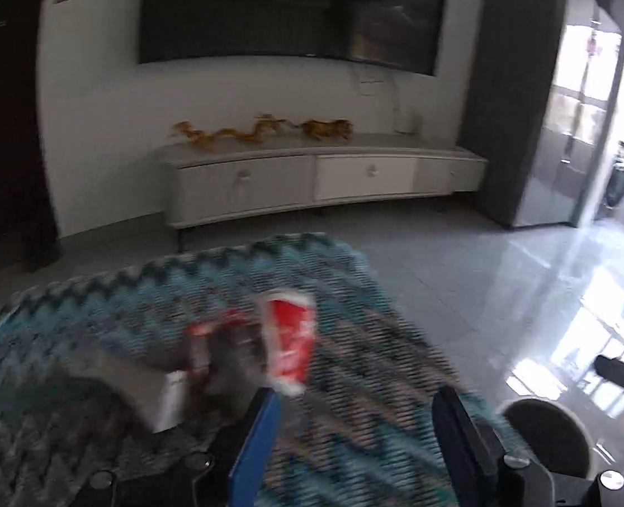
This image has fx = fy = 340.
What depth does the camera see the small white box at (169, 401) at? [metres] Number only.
0.245
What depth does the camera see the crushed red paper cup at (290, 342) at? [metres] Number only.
0.319
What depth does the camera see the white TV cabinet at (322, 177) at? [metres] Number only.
1.553
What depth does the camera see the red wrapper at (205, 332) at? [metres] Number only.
0.302
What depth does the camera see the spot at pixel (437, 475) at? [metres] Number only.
0.229
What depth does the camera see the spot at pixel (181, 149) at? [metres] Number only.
1.355
